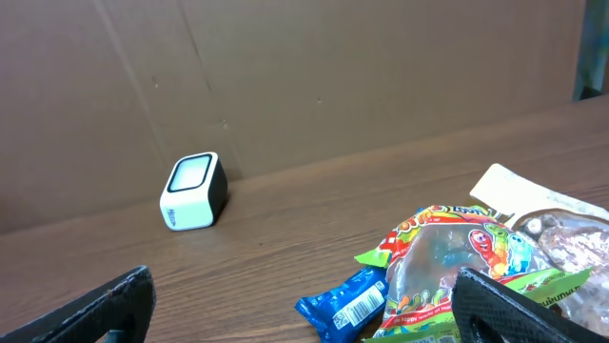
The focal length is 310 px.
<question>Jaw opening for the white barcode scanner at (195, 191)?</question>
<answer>109 mm</answer>
